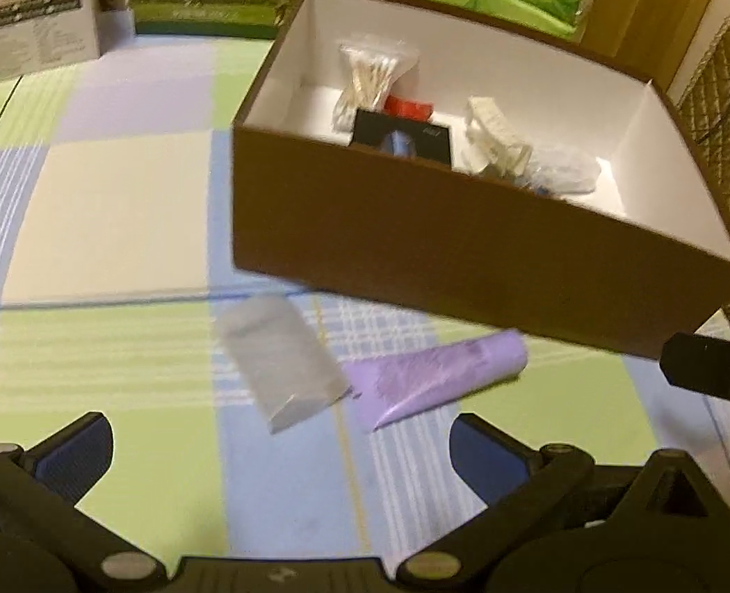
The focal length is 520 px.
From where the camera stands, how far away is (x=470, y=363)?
30.5cm

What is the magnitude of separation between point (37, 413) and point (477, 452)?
252 millimetres

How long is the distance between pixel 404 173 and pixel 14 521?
0.752ft

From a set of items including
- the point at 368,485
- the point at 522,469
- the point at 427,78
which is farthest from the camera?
the point at 427,78

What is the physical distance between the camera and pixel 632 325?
1.089 feet

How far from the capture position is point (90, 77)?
0.442 m

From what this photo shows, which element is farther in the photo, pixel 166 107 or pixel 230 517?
pixel 166 107

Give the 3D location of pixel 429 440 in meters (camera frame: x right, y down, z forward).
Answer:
(0.039, 0.084, 0.296)

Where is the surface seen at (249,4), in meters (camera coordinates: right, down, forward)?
(-0.114, -0.316, 0.487)

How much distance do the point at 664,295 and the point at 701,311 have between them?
4.0 centimetres

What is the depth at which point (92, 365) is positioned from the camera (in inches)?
10.96

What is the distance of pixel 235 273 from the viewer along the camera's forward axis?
33.9 centimetres

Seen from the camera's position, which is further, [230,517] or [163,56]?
[163,56]

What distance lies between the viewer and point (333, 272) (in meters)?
0.327

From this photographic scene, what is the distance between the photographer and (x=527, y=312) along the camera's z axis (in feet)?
1.100

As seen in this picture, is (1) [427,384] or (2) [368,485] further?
(1) [427,384]

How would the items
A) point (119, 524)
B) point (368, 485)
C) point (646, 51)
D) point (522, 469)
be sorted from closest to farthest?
1. point (522, 469)
2. point (119, 524)
3. point (368, 485)
4. point (646, 51)

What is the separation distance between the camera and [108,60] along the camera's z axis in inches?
18.30

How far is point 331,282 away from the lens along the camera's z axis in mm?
334

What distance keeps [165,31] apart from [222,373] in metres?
0.428

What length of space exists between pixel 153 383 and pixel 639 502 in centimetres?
26.9

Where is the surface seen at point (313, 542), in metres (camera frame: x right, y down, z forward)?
(-0.023, 0.128, 0.248)

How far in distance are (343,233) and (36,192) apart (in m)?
0.254
